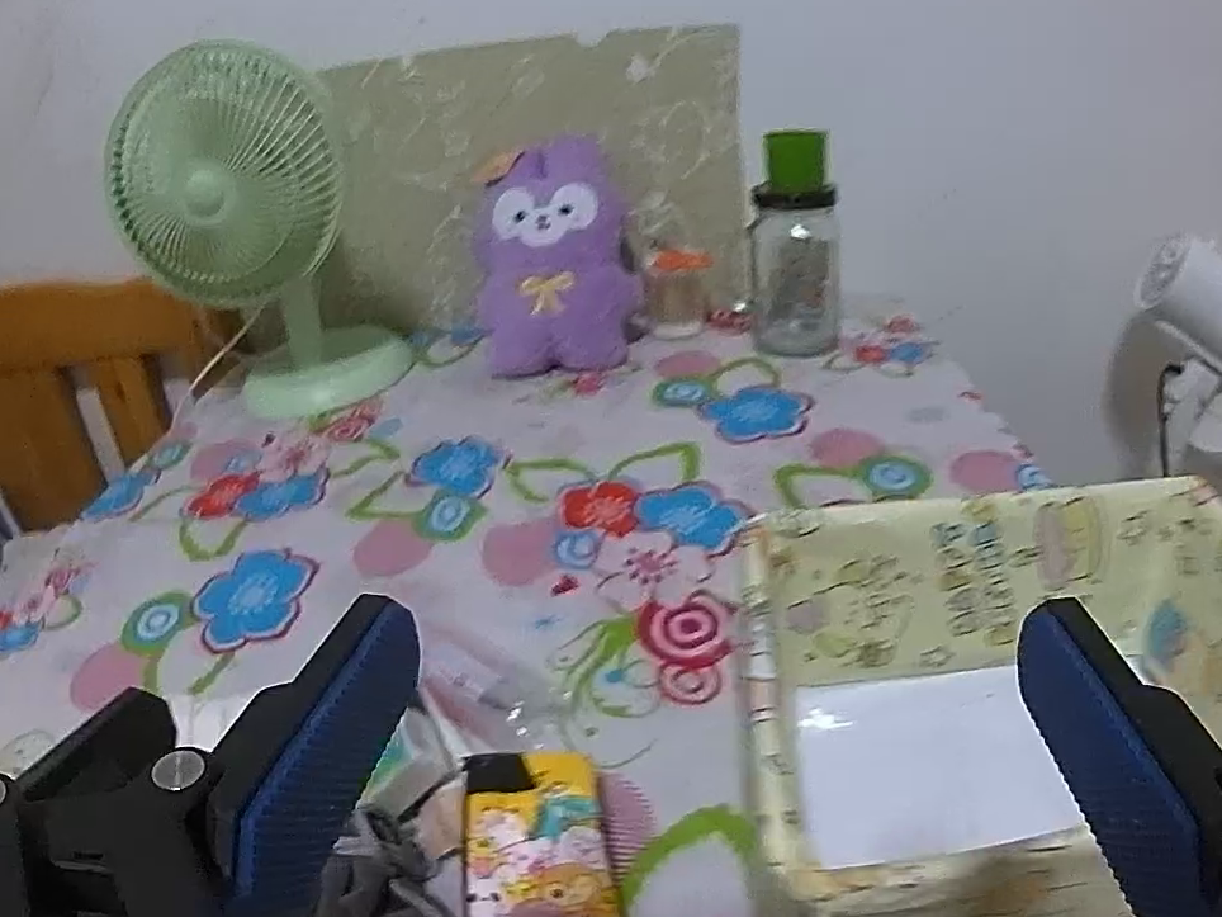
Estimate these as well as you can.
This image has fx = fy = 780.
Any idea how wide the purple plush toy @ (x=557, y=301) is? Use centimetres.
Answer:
Around 12.5 cm, I'd say.
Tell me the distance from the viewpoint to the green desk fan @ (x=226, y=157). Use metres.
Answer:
Roughly 0.472 m from the viewpoint.
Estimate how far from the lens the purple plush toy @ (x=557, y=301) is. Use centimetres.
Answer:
About 63.5 cm from the camera.
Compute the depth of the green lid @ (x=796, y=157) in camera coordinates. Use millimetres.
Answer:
The green lid @ (x=796, y=157) sits about 605 mm away.
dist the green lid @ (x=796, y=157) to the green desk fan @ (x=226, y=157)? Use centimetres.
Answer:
They're about 44.3 cm apart.
